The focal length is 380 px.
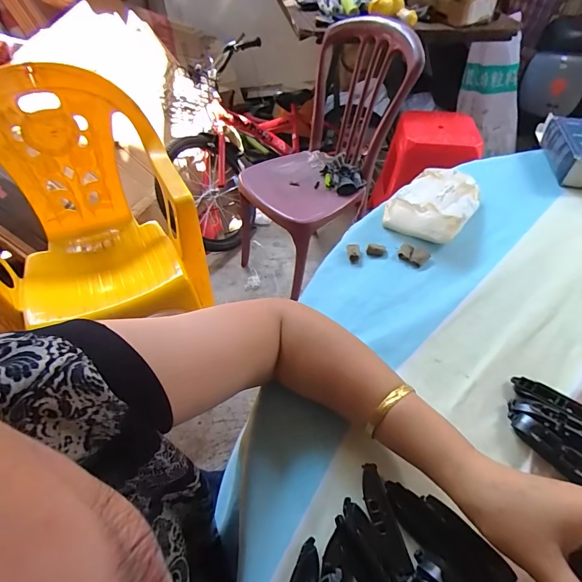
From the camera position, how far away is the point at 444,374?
388 mm

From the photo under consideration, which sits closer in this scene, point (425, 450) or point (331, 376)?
point (425, 450)

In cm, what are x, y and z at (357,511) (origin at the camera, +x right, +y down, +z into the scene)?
(5.2, 17.4, 29.8)

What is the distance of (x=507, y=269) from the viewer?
1.581 ft

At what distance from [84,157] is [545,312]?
4.350 ft

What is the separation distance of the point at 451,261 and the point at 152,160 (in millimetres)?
946

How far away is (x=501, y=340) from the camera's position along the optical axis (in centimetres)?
41.1

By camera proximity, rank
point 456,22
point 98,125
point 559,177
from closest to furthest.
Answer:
point 559,177, point 98,125, point 456,22

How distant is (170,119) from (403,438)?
6.193 ft

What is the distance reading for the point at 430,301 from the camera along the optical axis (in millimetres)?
453

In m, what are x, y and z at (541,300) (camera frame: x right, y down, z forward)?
(0.295, 0.011, 0.447)

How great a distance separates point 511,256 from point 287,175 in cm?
102.3

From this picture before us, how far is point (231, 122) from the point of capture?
1.851 m

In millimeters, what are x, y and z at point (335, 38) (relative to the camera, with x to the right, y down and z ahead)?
(155, -887, 1329)

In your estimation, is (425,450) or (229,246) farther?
(229,246)

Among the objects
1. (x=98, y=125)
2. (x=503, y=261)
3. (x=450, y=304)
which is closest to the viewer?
(x=450, y=304)

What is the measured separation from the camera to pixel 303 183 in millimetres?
1373

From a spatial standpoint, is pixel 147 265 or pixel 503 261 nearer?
pixel 503 261

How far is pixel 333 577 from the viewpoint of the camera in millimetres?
260

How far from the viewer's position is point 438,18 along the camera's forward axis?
5.167 feet

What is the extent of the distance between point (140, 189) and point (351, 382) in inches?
62.13

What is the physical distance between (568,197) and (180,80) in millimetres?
1635

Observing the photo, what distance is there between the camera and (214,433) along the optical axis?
3.936 ft
